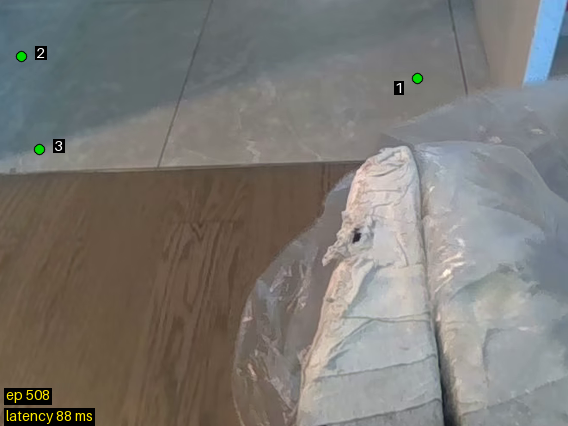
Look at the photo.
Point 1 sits 1.152m from the camera.
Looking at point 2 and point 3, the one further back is point 2.
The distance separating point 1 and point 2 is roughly 0.931m.
